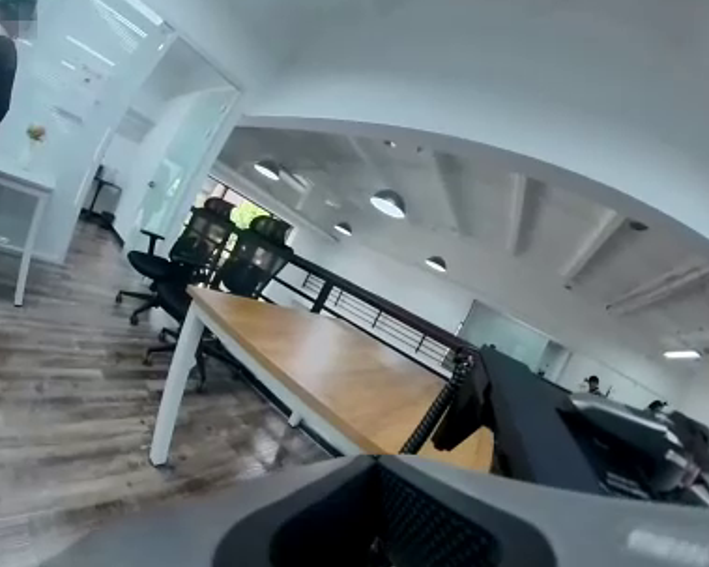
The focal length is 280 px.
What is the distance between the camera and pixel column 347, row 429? 0.50 m.
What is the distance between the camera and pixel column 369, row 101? 2.14 m.
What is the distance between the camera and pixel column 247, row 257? 2.00 m.
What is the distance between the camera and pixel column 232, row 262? 2.02 m.
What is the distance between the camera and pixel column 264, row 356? 0.65 m.
